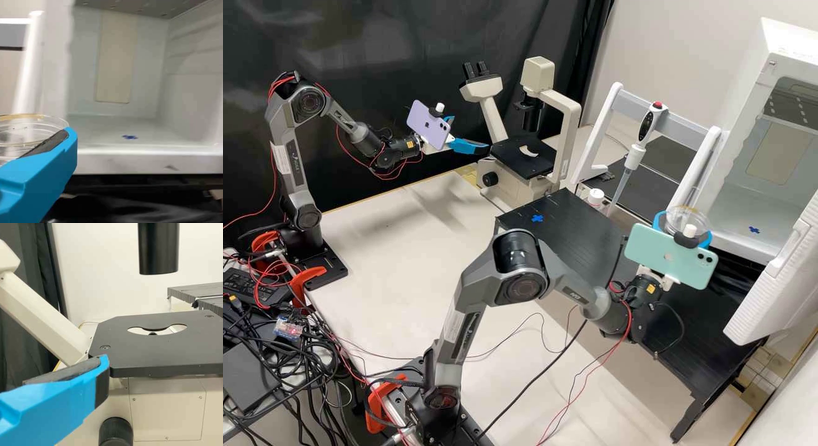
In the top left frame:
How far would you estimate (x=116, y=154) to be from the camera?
1.017 ft

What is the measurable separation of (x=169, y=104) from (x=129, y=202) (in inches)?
11.97

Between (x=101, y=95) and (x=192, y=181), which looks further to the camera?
(x=101, y=95)

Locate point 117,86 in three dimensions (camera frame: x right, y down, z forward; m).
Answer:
(0.016, -0.070, 0.588)

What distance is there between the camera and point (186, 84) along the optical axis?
491mm

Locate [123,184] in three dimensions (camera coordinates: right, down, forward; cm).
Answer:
(1.8, 11.0, 31.8)

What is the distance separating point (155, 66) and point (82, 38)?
213 millimetres

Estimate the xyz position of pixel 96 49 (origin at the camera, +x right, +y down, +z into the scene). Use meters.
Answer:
(-0.041, -0.167, 0.563)

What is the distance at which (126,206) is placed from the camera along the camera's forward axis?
0.323 metres

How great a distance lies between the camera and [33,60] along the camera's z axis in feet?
1.017

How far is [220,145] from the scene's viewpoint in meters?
0.380

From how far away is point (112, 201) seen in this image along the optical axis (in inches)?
12.83

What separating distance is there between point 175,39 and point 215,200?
0.382m

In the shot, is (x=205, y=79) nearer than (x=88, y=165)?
No

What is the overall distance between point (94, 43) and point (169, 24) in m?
0.208

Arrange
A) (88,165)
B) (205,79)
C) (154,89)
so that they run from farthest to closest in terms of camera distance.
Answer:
(154,89) → (205,79) → (88,165)

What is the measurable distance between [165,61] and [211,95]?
20.8 cm

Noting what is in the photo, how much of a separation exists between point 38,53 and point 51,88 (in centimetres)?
7.7

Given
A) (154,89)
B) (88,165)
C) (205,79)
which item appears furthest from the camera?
(154,89)

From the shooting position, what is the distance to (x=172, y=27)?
563 mm

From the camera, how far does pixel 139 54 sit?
57.7 cm

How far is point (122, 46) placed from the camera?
0.567 meters

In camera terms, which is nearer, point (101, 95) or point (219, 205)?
point (219, 205)
